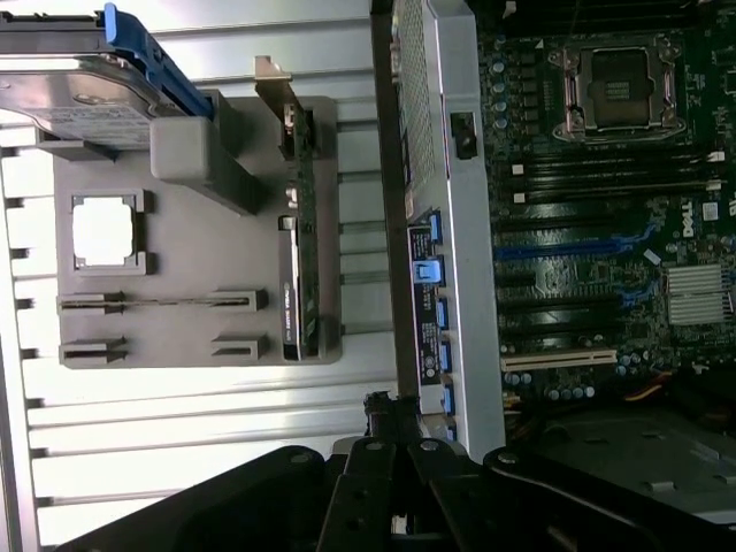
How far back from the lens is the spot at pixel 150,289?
35.0 centimetres, roughly.

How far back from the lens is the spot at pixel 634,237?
32.7 centimetres, roughly.

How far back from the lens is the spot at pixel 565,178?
33.7 centimetres, roughly.

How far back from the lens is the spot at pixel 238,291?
32.8 centimetres, roughly.

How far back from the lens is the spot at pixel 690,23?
33.6 centimetres, roughly.

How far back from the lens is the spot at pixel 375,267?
35.8 centimetres, roughly.

